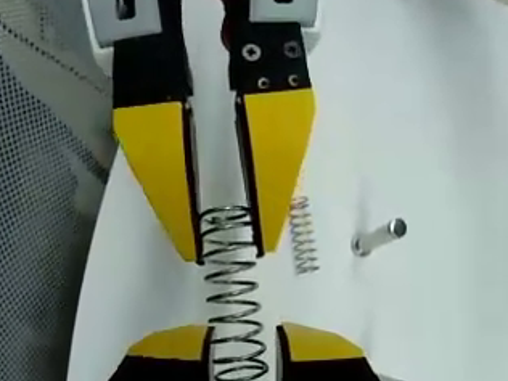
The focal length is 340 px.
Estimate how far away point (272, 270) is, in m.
0.224
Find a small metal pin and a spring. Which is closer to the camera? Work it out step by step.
Small metal pin: pixel (365, 241), depth ≈ 21.5 cm
Spring: pixel (301, 217), depth ≈ 23.7 cm
Compare the depths: 21.5 < 23.7
Closer to the camera: small metal pin
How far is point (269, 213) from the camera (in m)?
0.108
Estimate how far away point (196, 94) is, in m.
0.276
